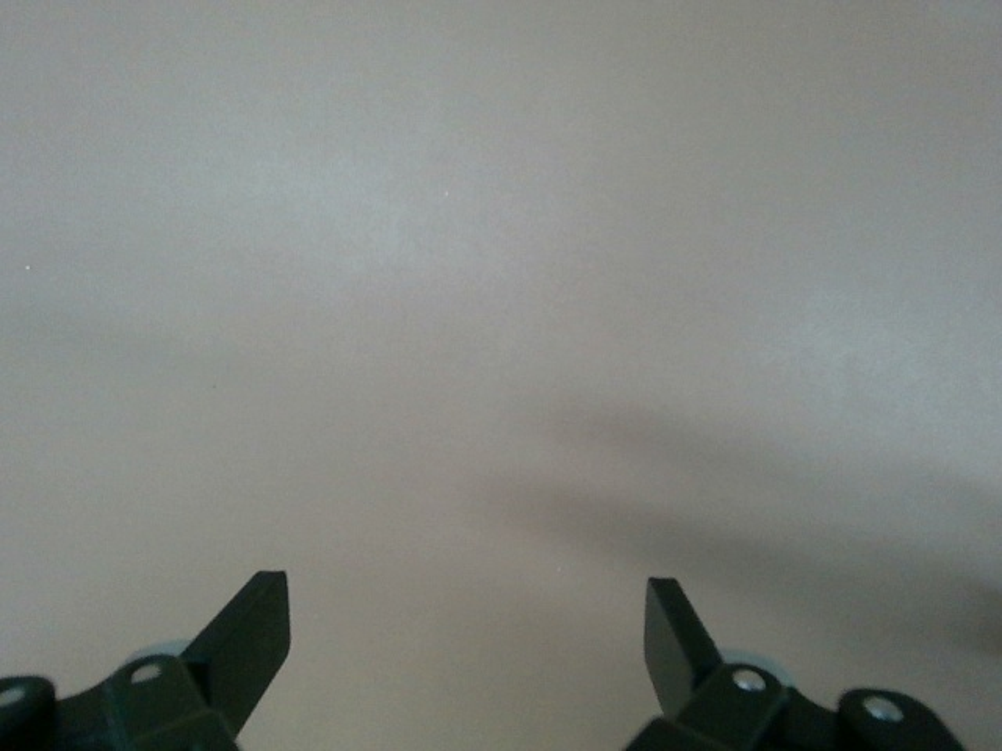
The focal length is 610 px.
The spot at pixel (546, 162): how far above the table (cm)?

0.0 centimetres

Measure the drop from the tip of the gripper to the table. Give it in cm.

37.7 centimetres

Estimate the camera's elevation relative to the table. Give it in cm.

53.3 centimetres

